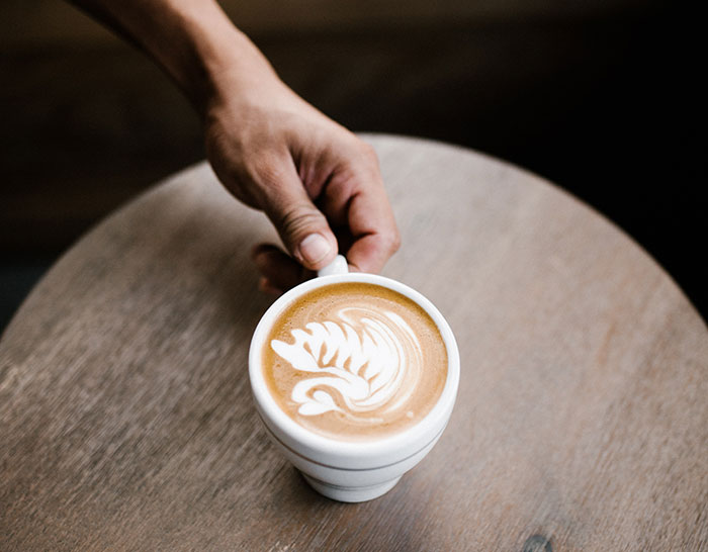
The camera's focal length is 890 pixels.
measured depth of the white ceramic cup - 0.40m
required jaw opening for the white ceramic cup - 0.09m
